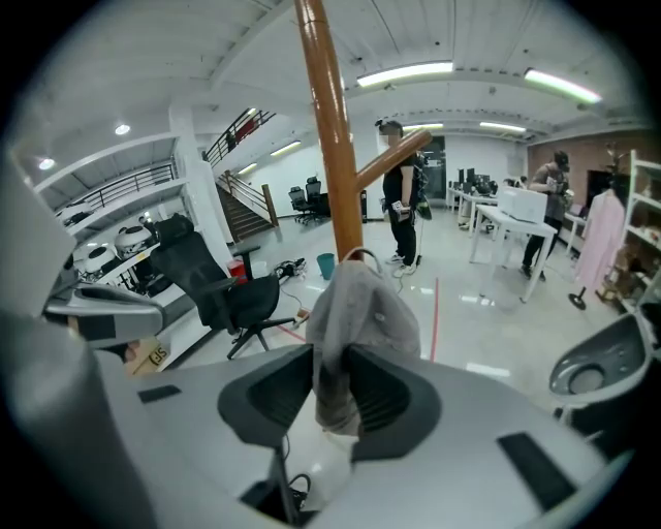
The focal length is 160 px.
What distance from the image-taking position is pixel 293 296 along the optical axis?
1.698 metres

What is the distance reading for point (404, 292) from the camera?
1.456 metres

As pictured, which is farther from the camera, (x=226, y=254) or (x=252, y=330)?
(x=226, y=254)

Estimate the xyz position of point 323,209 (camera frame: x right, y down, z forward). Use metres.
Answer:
(-0.230, -1.463, 3.842)

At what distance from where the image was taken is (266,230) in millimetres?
4171

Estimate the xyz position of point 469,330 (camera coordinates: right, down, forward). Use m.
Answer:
(1.070, 0.500, 0.937)

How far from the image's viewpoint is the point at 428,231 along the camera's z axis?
273.7 cm

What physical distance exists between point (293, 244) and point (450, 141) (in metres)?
5.427

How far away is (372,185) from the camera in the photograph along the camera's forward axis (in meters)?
3.559

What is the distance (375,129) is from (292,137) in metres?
2.154

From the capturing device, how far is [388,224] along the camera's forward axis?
352.3 centimetres

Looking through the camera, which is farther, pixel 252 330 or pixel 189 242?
pixel 252 330

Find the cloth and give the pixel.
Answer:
[356, 320]

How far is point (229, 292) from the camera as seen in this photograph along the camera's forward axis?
104.4cm

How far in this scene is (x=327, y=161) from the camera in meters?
0.122

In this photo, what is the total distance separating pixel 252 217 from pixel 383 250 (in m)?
3.764

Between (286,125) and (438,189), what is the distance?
473.7cm

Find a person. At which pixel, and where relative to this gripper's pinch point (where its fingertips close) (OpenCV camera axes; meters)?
[401, 196], offset (0.658, -0.715, 1.234)

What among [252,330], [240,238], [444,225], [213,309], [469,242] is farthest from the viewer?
[240,238]
